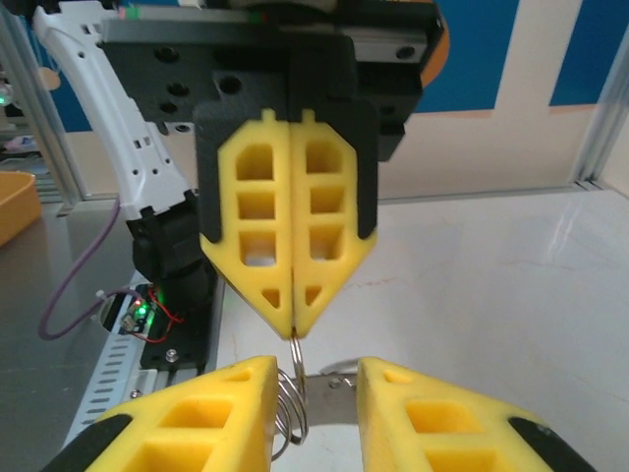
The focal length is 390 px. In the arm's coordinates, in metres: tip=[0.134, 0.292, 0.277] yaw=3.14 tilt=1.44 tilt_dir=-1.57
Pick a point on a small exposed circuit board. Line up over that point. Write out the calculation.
Small exposed circuit board: pixel (138, 315)
Spot straight below the gripper: below the picture
Gap right in the picture ≈ -0.210 m
Gap up in the picture ≈ 0.260 m
Picture right, in the arm's axes = (cos(yaw), sin(yaw)) = (cos(3.14), sin(3.14)) = (-1.000, 0.002)
Picture up, in the arm's axes = (-sin(yaw), cos(yaw)) = (-0.002, -1.000)
Move = gap right × picture right + gap up × picture up = -0.210 × (-1.000, 0.002) + 0.260 × (-0.002, -1.000) = (0.209, -0.260) m
Target = tip + move = (0.134, 0.292) + (0.209, -0.260) = (0.343, 0.032) m
Length of the move = √(0.209² + (-0.260)²) = 0.334 m
Lined up before the move (within 0.02 m)? 0.334 ≥ 0.02, so no
